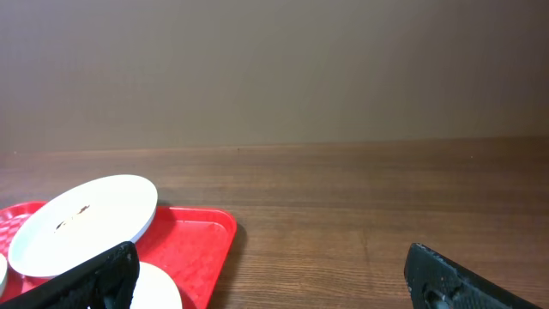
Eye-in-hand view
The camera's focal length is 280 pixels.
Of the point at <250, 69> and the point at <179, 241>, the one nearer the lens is the point at <179, 241>.
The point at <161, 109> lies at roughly 612 millimetres from the camera.
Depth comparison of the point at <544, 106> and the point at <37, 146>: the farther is the point at <37, 146>.
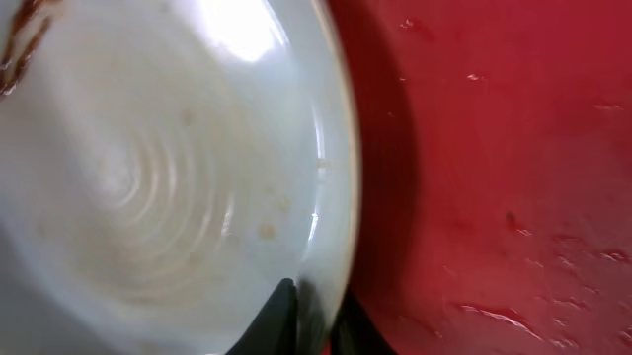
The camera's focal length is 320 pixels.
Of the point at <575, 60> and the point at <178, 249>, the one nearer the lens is the point at <575, 60>.
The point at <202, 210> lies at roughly 103 millimetres from the camera.
